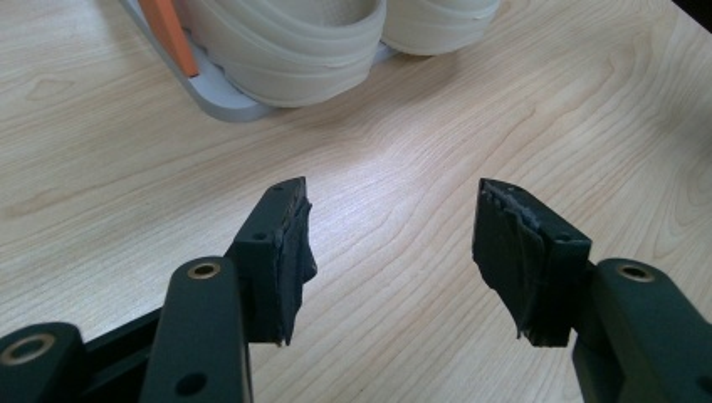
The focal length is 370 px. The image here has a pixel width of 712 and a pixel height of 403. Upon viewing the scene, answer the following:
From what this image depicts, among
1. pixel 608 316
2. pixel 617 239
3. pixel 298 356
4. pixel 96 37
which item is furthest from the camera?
pixel 617 239

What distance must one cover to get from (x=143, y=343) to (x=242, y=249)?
0.02 metres

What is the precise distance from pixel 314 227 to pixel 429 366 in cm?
8.7

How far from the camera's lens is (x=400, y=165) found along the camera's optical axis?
0.721 ft

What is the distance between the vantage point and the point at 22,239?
0.15 metres

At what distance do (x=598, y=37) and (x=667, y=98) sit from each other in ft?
0.28

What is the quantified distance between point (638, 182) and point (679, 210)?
0.04 m

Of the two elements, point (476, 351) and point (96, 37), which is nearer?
point (476, 351)

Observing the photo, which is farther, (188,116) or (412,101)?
(412,101)

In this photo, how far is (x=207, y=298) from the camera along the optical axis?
62 mm

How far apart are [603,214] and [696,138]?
0.16 meters

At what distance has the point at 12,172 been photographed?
161 mm

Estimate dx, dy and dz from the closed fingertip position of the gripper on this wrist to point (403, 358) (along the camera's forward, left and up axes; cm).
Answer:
(5.8, -1.3, -6.6)

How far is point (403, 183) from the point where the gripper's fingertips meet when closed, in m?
0.10

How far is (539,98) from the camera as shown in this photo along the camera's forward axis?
0.28m

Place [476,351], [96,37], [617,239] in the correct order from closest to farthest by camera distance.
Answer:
1. [476,351]
2. [96,37]
3. [617,239]

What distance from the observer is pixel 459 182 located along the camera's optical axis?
226mm

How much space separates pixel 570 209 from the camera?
0.24 meters

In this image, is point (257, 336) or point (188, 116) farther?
point (188, 116)

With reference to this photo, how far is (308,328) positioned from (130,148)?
12.4 cm

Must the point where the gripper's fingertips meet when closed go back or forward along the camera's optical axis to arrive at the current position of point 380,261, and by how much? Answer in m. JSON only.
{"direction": "forward", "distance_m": 0.076}

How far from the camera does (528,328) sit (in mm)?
78

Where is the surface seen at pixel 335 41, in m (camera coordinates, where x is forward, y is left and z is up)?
(0.165, 0.010, 0.073)

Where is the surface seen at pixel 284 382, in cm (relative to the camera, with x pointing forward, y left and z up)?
(15.4, 3.0, -7.6)

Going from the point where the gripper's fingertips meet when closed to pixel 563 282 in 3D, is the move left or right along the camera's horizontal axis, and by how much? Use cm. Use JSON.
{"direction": "right", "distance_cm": 3.2}

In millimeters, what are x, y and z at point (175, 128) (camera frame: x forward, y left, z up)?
(191, 95, 39)

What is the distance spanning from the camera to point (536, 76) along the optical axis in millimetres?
296
